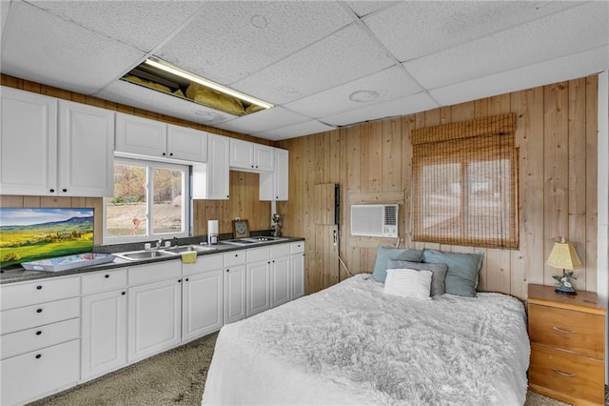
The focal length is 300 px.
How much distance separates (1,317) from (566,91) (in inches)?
183

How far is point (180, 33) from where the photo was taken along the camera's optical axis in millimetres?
1862

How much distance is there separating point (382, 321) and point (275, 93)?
83.8 inches

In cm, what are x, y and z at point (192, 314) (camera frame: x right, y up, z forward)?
(-113, -112, 305)

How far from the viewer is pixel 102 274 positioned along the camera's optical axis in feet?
8.06

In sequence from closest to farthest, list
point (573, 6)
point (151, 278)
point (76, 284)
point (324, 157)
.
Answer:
point (573, 6), point (76, 284), point (151, 278), point (324, 157)

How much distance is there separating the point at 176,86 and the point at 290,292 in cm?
287

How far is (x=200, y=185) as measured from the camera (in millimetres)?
3615

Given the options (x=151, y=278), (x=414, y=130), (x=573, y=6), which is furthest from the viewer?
(x=414, y=130)

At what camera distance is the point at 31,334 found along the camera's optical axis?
213cm

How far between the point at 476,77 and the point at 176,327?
3501mm

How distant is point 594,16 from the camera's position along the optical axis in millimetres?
1729

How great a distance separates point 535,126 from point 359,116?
1.68m

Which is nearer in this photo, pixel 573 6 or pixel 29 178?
pixel 573 6

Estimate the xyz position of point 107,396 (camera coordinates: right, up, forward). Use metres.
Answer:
(-1.46, -1.43, 2.23)

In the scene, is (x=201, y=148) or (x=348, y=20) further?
(x=201, y=148)

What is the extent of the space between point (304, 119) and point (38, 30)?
94.2 inches

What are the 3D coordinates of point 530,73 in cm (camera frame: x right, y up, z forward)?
(182, 104, 243)

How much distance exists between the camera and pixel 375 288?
9.70ft

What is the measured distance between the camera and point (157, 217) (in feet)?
11.4

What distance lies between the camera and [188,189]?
3.73 meters

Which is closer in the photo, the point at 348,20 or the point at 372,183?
the point at 348,20

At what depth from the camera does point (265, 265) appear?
12.5 feet
